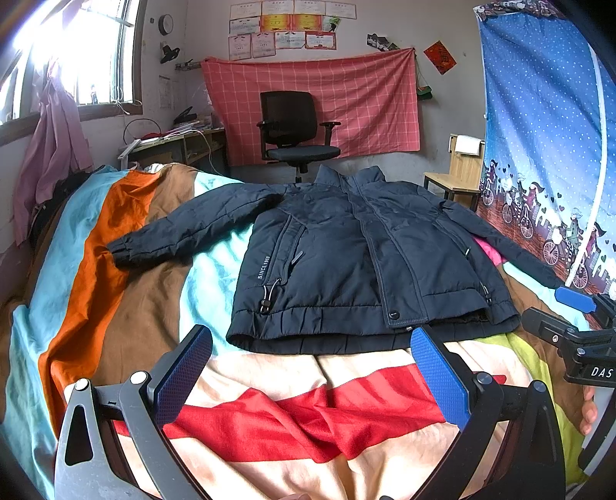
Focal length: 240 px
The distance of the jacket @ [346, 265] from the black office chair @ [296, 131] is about 168.3 centimetres.
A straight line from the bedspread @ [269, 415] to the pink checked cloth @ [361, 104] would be 223.2 centimetres long.
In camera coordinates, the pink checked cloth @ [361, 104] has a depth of 173.7 centimetres.
